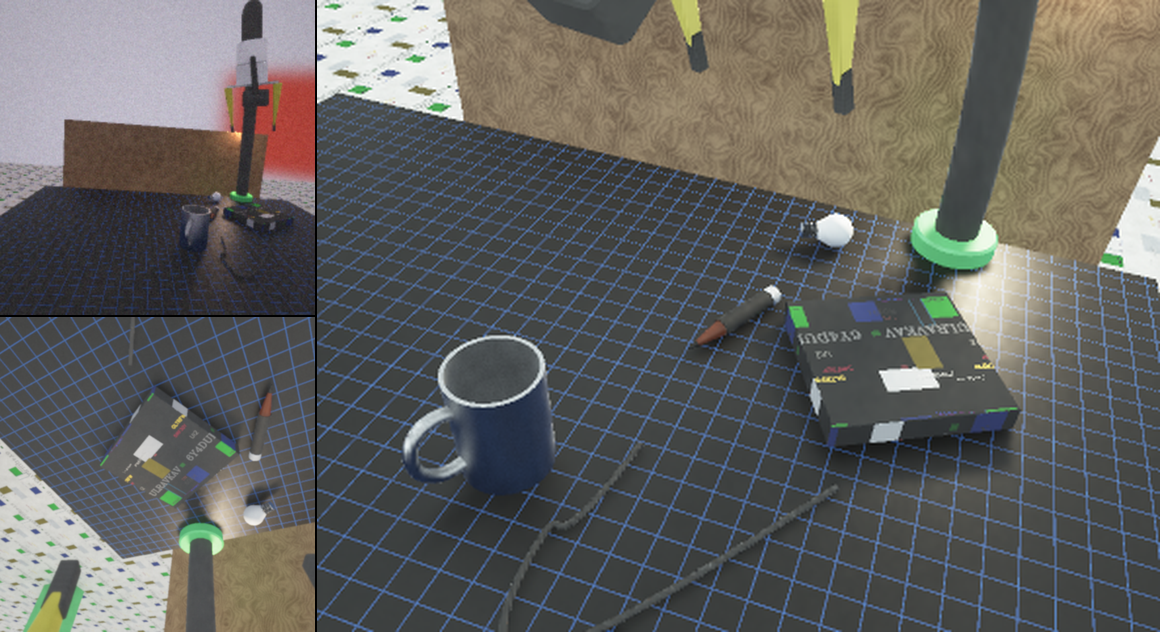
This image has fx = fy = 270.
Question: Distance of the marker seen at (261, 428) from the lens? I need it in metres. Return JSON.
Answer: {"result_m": 0.367}

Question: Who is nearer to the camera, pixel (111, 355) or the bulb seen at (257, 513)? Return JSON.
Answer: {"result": "pixel (111, 355)"}

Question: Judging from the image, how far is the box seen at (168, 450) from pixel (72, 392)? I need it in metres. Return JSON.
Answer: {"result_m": 0.157}

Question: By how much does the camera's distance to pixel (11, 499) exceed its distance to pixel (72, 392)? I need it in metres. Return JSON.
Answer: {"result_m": 1.432}

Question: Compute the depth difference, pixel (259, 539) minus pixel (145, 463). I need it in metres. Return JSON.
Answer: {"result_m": 0.396}

